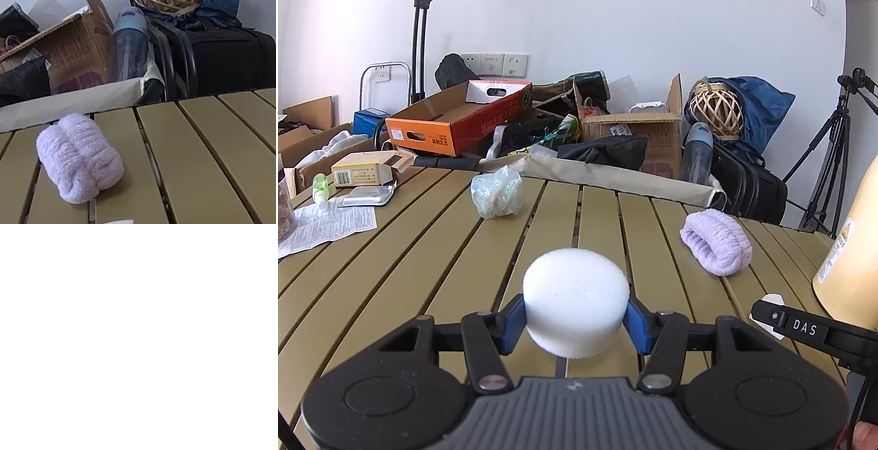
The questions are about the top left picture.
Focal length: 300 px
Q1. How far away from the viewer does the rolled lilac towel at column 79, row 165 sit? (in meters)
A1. 0.214

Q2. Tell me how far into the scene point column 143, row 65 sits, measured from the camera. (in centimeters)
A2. 53.8

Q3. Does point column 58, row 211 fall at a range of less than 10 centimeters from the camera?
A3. No.

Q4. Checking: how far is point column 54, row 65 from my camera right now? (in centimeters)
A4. 56.2

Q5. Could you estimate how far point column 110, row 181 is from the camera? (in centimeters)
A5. 22.7

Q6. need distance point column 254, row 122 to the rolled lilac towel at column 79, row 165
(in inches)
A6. 8.6

